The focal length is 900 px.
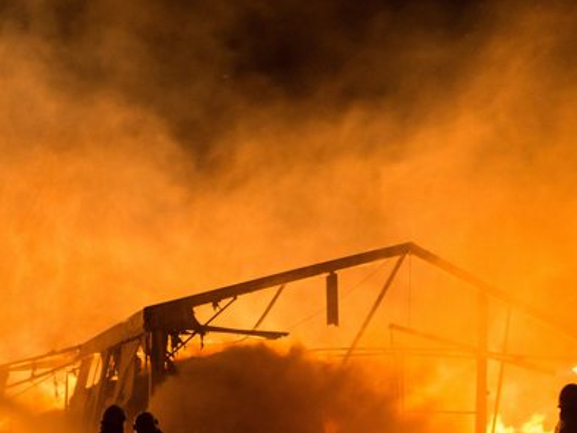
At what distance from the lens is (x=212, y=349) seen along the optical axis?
21.4m

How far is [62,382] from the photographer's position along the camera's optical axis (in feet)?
98.6

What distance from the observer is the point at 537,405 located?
3307 cm

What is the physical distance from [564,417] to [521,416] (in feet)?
83.2

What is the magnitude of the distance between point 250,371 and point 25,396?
12.9m

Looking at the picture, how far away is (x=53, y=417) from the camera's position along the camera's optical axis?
80.4ft

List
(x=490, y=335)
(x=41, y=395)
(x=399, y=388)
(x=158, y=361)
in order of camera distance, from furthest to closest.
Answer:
(x=490, y=335) > (x=41, y=395) > (x=399, y=388) > (x=158, y=361)

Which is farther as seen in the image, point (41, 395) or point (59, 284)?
point (59, 284)

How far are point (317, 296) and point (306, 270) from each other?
1475cm

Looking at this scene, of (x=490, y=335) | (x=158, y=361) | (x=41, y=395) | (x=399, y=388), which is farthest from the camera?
(x=490, y=335)

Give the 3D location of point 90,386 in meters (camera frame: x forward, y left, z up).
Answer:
(22.77, 5.14, -4.42)

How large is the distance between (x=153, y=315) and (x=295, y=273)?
11.2ft

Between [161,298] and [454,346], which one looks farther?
[161,298]

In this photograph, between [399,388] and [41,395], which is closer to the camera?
[399,388]

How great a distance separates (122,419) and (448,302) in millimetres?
27313

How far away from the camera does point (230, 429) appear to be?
18478 millimetres

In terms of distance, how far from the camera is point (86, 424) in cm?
2146

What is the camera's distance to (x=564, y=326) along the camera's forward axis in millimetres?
23497

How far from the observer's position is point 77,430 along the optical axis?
72.9ft

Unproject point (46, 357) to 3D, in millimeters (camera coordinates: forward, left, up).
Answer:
(24039, 6657, -3858)

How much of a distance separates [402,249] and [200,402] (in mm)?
5713

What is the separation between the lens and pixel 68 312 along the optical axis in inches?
1443

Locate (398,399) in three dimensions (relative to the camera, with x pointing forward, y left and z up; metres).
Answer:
(21.83, -2.63, -4.44)
